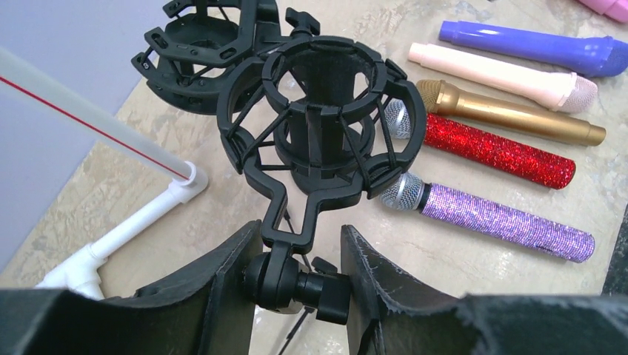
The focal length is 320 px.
> Give the depth of the spot at (566, 254) relative to the camera. Measure in centimetres. Round it.
35cm
> Which has more distance from the camera: the spot at (258, 180) or the spot at (496, 220)?
The spot at (496, 220)
> Camera distance of the spot at (209, 163)? Measure in centimetres. Round it.
46cm
> Compare the depth of the spot at (419, 68) and the spot at (468, 250). Which is farther?
The spot at (419, 68)
> Distance of the spot at (545, 137) from the lens? Measure in centimetres. Round it.
41cm
> What's the length of the vector from the spot at (545, 137) to the spot at (496, 220)? Measure in centimetres. Round it.
14cm
